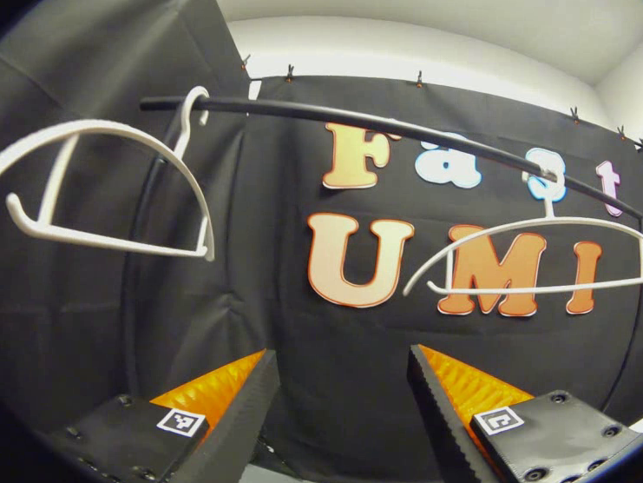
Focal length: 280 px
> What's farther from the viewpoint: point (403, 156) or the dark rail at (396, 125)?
Point (403, 156) is the farther one.
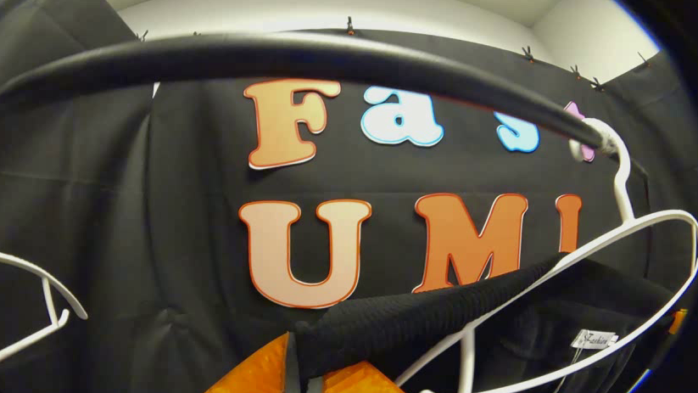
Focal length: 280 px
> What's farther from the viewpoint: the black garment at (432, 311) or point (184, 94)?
Point (184, 94) is the farther one.
